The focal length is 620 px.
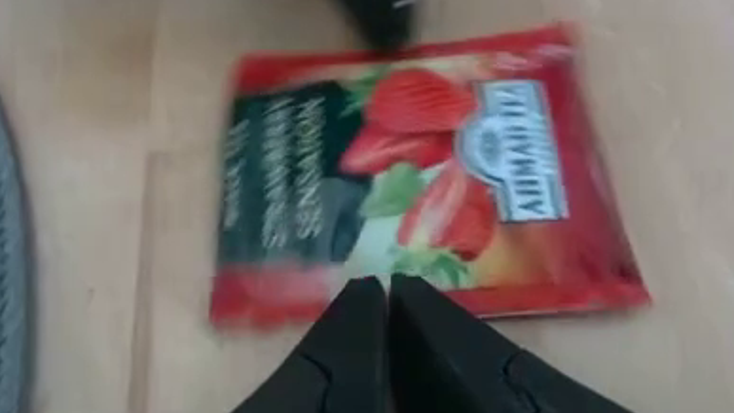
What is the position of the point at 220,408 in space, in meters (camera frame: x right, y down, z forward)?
(-0.022, 0.031, 0.093)

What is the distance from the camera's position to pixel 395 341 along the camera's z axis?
9.7 centimetres

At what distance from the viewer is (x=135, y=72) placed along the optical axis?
0.12m

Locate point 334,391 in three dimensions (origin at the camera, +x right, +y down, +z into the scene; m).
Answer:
(-0.004, 0.020, 0.066)

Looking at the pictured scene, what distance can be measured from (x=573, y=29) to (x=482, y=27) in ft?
0.06

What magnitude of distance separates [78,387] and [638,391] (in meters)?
0.09

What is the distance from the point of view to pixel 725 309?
9.7 centimetres

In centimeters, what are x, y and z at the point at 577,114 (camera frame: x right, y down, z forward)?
(3.8, -1.7, 11.4)

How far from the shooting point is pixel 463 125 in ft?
0.37

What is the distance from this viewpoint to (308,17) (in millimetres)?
129

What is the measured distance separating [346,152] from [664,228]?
0.05 meters

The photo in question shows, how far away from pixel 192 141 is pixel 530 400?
0.08 m

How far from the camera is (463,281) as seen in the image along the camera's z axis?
100 millimetres

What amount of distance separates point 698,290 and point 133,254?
92 millimetres

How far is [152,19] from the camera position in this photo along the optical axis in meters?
0.13

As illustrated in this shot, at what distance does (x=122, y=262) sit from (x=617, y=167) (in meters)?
0.09

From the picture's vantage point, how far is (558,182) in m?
0.11

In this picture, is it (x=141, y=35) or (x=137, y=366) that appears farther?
(x=141, y=35)

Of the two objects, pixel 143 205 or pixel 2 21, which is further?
pixel 2 21

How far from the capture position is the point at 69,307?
10.0 cm

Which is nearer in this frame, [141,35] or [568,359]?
[568,359]
